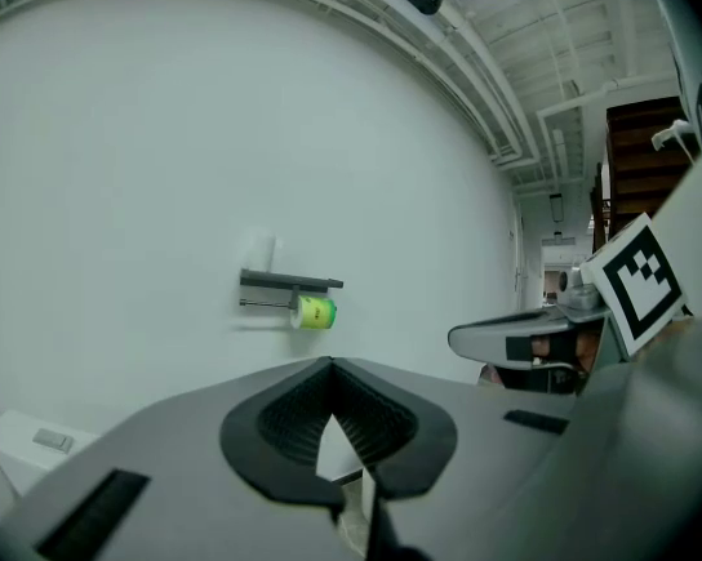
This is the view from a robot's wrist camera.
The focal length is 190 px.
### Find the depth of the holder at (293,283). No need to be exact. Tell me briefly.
I'd estimate 49cm.

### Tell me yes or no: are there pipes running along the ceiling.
Yes, there are.

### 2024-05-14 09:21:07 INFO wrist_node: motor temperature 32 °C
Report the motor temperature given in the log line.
32 °C

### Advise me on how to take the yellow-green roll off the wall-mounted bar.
Grip it gently around its sides and slide it along the bar toward the open end without pulling on the wall mount.

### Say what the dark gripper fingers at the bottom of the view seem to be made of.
They seem to be made of black plastic or rubber.

